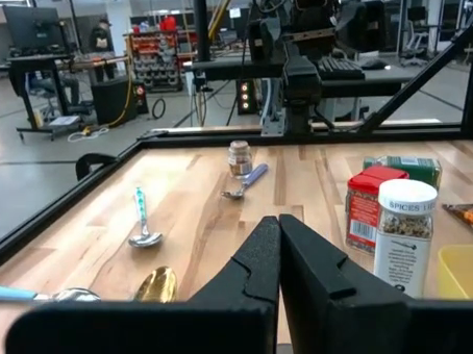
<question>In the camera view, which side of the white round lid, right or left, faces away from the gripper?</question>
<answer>Right.</answer>
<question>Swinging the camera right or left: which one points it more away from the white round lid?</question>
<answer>Left.</answer>
